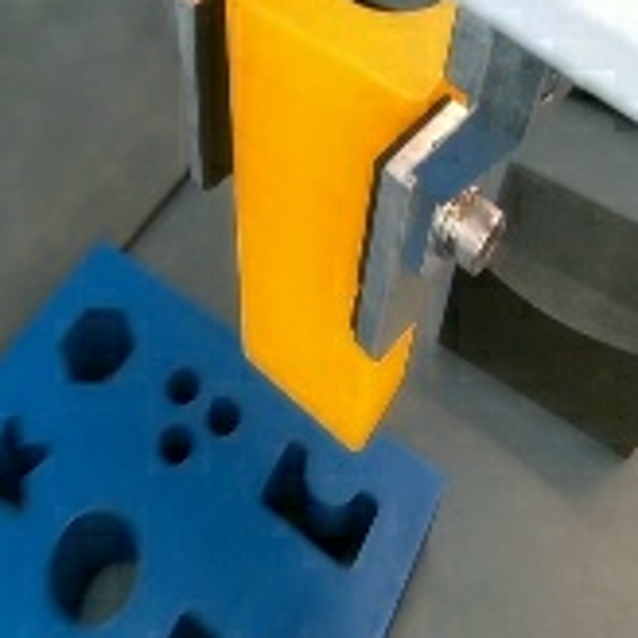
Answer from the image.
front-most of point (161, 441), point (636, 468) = Point (161, 441)
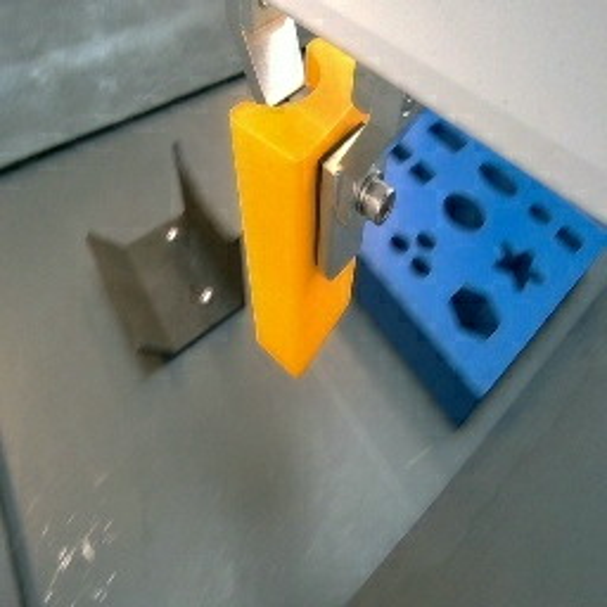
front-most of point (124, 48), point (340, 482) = Point (340, 482)
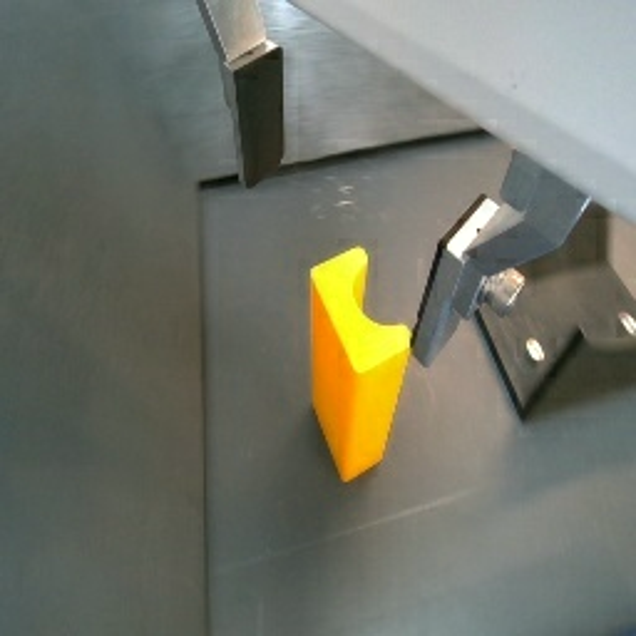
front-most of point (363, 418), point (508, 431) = Point (363, 418)
